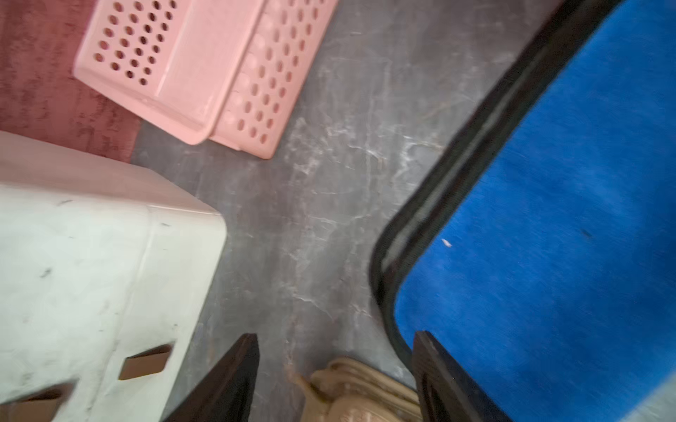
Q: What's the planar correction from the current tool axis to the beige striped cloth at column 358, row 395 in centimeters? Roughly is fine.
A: Right by 2 centimetres and down by 10 centimetres
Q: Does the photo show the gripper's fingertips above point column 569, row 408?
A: Yes
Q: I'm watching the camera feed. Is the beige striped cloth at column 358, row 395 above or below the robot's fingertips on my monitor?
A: Below
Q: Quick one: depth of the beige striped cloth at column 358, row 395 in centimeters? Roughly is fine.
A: 17 centimetres
